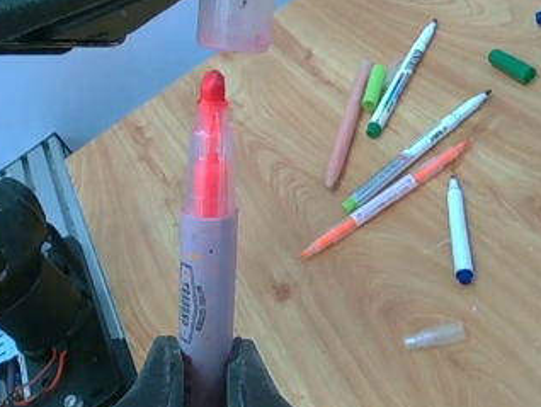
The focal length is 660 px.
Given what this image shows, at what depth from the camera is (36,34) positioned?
5.83 inches

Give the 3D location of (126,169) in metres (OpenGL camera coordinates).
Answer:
(-0.140, 0.032, -0.637)

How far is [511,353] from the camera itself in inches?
13.72

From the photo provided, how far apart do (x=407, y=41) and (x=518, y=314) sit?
29.0 centimetres

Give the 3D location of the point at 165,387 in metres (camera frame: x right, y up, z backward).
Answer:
(-0.018, -0.031, -0.108)

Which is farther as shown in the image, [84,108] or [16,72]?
[84,108]

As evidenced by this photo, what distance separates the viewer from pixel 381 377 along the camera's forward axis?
0.369 metres

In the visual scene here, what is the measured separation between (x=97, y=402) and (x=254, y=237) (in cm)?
16.3

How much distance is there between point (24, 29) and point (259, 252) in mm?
356

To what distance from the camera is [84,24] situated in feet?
0.466

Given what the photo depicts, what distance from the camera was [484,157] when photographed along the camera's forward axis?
45.2 cm

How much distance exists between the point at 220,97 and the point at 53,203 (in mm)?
566

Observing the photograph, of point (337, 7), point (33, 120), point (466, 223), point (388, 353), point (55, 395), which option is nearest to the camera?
point (388, 353)

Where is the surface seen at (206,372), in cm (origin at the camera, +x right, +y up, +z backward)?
(-1.3, -3.3, -12.8)

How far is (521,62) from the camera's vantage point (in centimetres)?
48.7

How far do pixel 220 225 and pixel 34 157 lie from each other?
2.177 ft

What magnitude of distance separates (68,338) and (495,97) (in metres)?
0.353

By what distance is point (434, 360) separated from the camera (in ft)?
1.191

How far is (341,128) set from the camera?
1.713ft

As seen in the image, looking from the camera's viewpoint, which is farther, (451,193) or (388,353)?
(451,193)

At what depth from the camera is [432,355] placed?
36.6cm

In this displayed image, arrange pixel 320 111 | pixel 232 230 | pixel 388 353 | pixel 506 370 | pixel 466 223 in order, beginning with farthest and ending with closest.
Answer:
pixel 320 111
pixel 466 223
pixel 388 353
pixel 506 370
pixel 232 230

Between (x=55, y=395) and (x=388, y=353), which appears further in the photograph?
(x=55, y=395)
